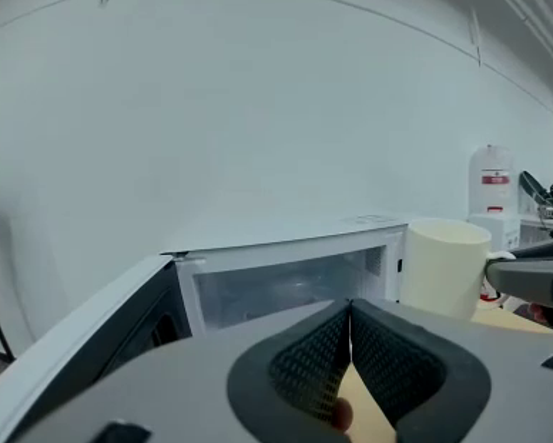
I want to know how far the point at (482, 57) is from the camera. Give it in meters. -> 0.905
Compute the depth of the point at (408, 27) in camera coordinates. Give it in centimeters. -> 83.7
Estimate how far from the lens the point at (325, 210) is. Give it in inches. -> 38.1
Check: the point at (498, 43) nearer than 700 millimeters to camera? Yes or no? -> no
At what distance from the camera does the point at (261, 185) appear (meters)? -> 0.913
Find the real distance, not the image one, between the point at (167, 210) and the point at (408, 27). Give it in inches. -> 65.1
